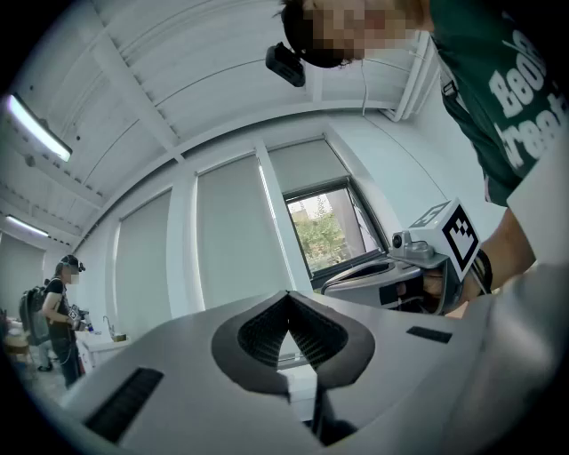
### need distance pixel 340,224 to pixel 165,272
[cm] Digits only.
177.2

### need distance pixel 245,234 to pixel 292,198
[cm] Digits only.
53.7

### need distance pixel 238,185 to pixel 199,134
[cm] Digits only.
64.9

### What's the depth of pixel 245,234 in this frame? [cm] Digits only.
105.1

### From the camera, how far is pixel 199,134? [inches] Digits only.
39.4

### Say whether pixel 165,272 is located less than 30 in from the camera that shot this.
no

